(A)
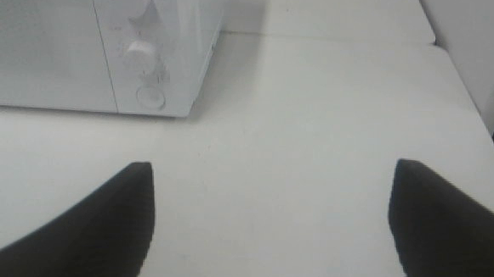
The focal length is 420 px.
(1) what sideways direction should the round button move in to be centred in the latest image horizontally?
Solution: Right
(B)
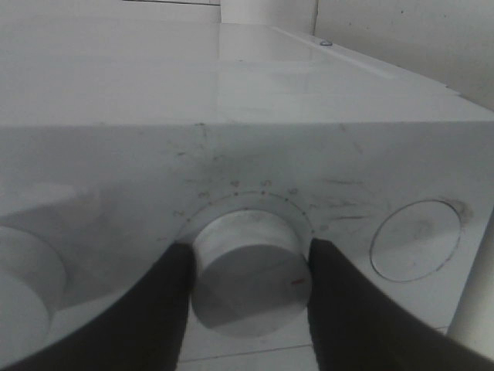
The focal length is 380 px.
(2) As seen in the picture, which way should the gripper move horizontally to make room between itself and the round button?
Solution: Left
